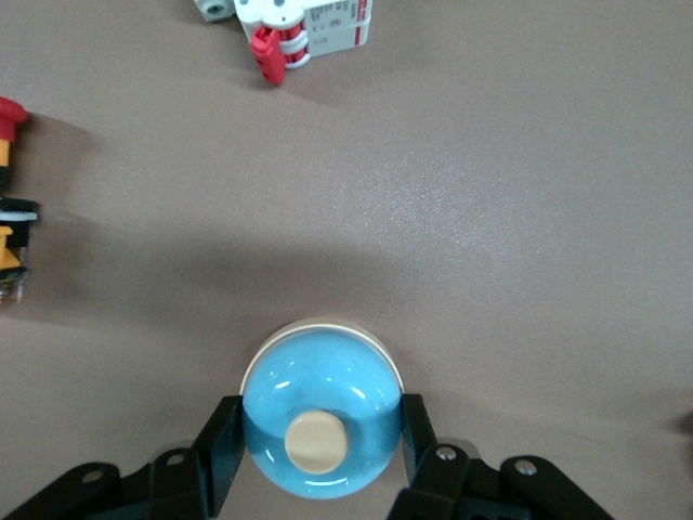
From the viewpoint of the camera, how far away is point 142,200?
16.3 centimetres

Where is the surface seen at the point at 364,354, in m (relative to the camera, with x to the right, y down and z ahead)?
(0.005, 0.032, 0.145)

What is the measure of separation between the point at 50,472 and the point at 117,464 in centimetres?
2.6

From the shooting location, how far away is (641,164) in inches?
6.63

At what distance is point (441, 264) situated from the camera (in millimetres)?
168

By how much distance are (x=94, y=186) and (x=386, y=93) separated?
120mm

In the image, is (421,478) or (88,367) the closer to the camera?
(421,478)

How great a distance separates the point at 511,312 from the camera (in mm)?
170

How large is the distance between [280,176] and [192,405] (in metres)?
0.098

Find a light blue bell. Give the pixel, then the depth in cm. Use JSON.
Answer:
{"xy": [321, 417], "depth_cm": 13.0}

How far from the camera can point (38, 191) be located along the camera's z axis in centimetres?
16.2

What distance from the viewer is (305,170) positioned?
0.165 m

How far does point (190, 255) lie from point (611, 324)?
0.568ft

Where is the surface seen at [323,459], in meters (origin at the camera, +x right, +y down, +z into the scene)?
(-0.008, 0.062, 0.130)

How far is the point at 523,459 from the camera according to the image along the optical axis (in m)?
0.107

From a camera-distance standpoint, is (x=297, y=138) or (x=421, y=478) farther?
(x=297, y=138)

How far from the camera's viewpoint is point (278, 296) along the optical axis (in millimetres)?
167
